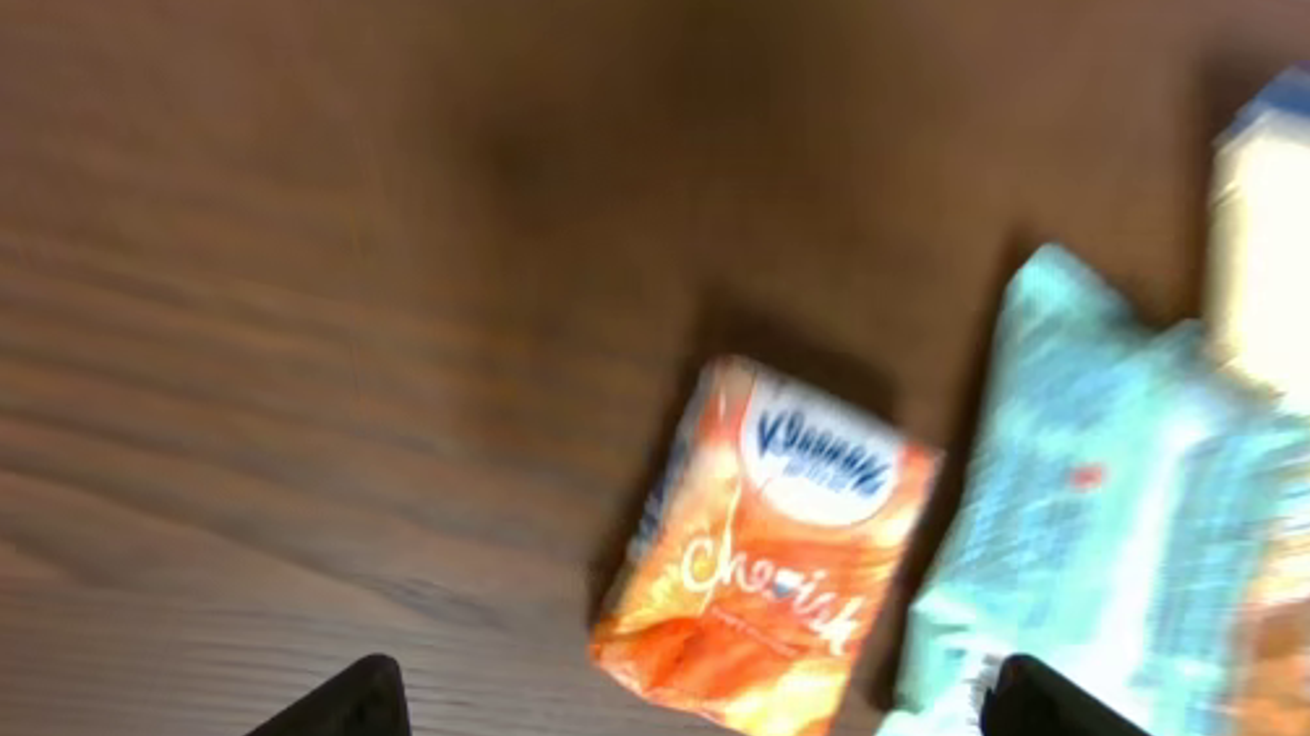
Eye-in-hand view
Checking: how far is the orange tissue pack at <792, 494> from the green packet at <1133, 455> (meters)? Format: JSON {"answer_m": 0.077}
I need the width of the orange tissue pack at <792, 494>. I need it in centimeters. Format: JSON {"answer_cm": 5.4}
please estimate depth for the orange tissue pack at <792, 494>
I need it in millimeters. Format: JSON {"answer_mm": 178}
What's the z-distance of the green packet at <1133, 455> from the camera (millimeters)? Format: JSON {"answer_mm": 186}
